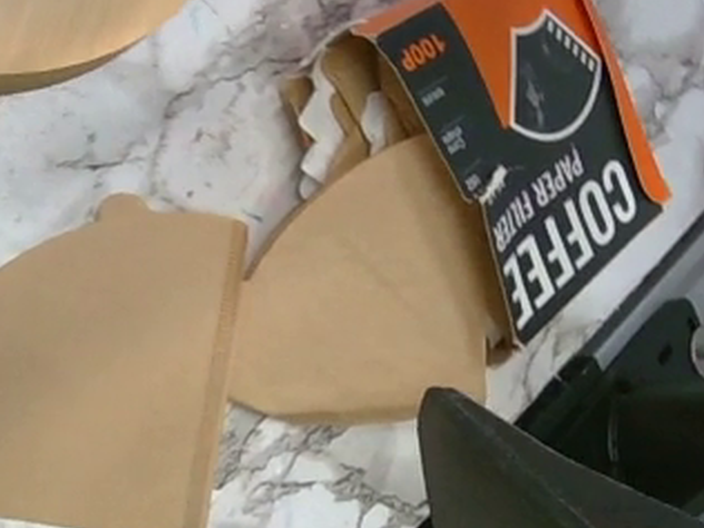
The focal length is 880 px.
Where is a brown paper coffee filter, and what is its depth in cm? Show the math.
Position in the image: (88, 353)
Edges: (38, 523), (83, 228)
Apparent size = sqrt((83 - 38)^2 + (523 - 228)^2) = 298 px
Physical size: about 9.7 cm
Distance = focal length * physical size / apparent size = 880 * 9.7 / 298 = 28.6 cm
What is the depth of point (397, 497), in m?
0.360
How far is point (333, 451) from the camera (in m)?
0.343
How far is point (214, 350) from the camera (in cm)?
31.7
